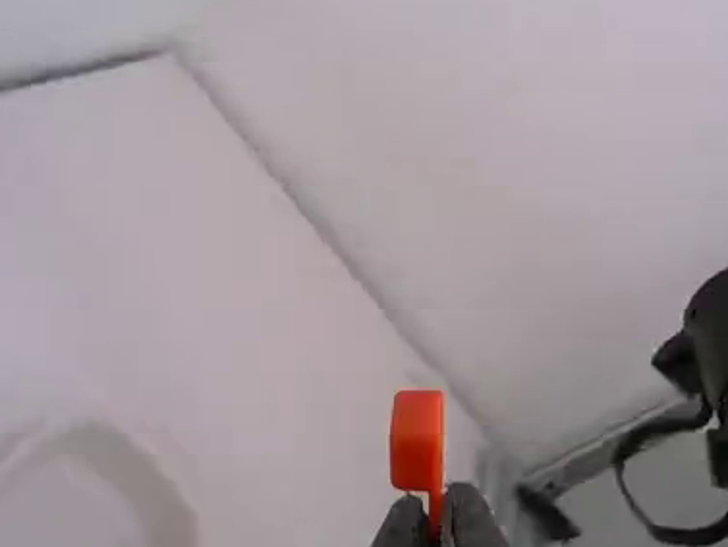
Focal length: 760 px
range to the surface at (559, 437) = 42.1 in
true distance the surface at (288, 468) to the surface at (367, 215) = 15.9 in
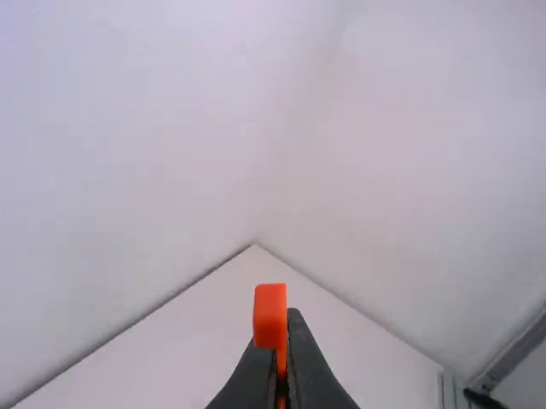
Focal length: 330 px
range to the surface at (184, 175) = 23.8 in
true distance the surface at (184, 175) to the surface at (493, 249) = 31.0 in
